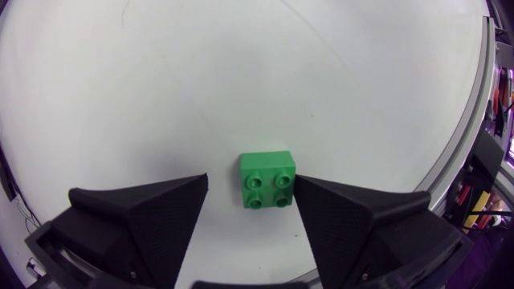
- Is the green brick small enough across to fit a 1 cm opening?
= No
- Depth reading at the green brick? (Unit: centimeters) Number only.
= 9.8
